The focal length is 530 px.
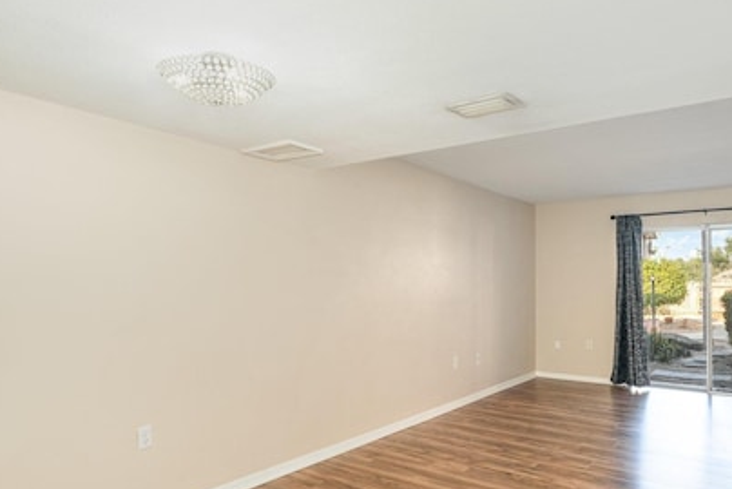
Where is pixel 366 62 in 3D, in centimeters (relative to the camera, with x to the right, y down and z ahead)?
(1, -73, 220)

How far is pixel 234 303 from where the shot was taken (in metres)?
3.53

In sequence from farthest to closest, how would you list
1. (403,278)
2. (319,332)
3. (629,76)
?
(403,278), (319,332), (629,76)

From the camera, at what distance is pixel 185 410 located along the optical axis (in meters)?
3.22

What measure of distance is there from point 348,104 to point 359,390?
2584 millimetres

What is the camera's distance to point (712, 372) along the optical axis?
19.8 feet

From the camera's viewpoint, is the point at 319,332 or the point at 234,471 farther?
the point at 319,332

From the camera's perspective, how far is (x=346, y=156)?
372 centimetres

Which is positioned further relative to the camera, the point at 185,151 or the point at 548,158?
the point at 548,158

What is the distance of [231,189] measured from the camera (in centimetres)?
355

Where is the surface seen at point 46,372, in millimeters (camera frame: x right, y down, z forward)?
(-1562, 632, 2671)

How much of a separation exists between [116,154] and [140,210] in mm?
319

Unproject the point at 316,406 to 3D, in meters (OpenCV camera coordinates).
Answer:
(-0.37, 1.24, 4.03)

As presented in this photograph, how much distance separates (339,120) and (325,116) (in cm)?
10

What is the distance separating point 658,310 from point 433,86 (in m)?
5.52

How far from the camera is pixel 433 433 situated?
466 cm

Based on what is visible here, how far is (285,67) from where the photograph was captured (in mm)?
2247

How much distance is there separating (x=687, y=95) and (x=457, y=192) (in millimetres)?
3318

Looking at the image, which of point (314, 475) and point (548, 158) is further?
point (548, 158)

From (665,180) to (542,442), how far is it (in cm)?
319

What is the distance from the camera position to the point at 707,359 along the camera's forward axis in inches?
239

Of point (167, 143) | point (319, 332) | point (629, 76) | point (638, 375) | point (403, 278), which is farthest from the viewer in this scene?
point (638, 375)

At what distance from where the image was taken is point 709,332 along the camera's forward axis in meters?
6.08
